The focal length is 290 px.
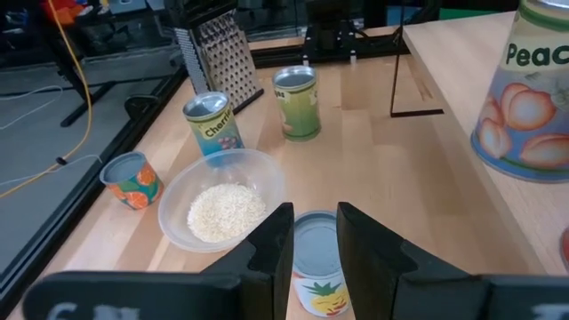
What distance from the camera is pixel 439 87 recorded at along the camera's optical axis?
0.871ft

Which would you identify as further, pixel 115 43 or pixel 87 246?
pixel 115 43

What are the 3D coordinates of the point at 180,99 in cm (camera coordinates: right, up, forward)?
(-24.3, 14.7, 65.8)

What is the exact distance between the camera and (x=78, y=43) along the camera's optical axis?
11.181 ft

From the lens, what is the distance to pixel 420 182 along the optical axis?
373 mm

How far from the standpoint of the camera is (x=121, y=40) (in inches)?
136.95

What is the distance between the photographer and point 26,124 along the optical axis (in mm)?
2763

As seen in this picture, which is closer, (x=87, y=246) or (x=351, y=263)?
(x=351, y=263)

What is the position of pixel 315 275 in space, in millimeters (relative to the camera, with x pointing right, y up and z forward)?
(22, -88, 226)

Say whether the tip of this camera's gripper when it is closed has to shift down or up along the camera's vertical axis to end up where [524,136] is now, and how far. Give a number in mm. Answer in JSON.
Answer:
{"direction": "up", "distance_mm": 34}

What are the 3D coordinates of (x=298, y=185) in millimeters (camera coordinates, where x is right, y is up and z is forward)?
(16, -31, 405)

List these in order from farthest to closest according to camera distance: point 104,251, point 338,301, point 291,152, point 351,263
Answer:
1. point 291,152
2. point 104,251
3. point 338,301
4. point 351,263

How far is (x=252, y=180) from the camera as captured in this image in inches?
16.19

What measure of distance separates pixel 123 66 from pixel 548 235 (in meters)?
4.07

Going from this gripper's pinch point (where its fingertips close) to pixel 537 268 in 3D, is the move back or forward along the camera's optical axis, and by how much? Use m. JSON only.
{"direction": "forward", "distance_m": 0.036}

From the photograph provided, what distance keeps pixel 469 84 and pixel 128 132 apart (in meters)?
0.55

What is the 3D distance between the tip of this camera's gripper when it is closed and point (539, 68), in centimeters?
14.0

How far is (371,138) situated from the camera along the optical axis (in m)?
0.45

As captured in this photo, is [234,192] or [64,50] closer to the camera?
[234,192]

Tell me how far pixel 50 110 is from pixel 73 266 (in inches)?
134.14

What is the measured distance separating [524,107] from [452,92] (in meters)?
0.11

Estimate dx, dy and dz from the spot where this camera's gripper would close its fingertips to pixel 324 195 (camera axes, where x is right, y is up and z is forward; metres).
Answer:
(0.040, -0.024, 0.275)

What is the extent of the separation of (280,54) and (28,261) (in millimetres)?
609

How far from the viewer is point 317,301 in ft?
0.83

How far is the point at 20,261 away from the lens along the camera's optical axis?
1.167 feet

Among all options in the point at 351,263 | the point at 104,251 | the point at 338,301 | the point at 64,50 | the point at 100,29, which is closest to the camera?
the point at 351,263

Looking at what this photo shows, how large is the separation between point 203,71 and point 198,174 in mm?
191
